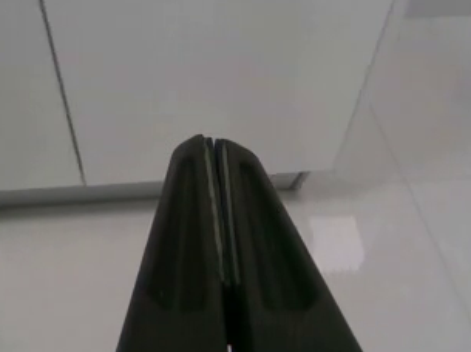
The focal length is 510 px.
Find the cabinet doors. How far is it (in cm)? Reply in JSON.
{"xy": [209, 16], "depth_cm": 57.8}
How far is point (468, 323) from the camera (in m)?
0.77
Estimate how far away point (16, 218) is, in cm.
86.6
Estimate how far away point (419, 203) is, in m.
0.91
